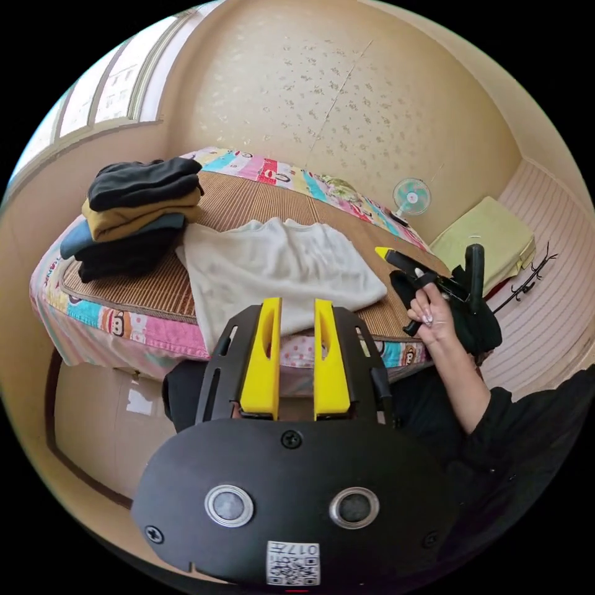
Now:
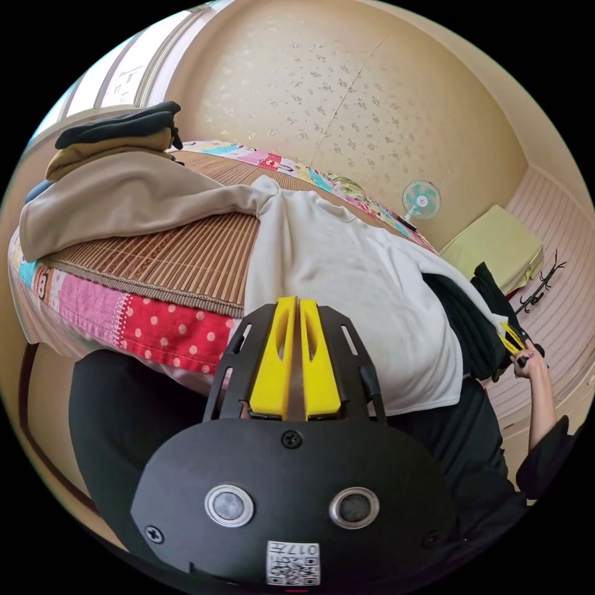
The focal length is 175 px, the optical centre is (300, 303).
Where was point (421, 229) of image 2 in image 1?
[412, 224]
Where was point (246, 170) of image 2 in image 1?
[250, 191]
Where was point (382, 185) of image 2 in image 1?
[373, 183]
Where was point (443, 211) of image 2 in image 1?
[434, 205]
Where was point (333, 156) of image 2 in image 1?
[326, 158]
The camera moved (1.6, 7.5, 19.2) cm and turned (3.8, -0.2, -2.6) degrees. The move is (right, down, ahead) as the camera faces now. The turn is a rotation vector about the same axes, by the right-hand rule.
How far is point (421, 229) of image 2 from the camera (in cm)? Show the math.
Same point in image 1: (412, 224)
Lens distortion: too large to triangulate
Depth ≈ 208.7 cm
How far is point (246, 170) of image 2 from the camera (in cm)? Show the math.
Same point in image 1: (250, 191)
Lens distortion: too large to triangulate
Depth ≈ 71.1 cm
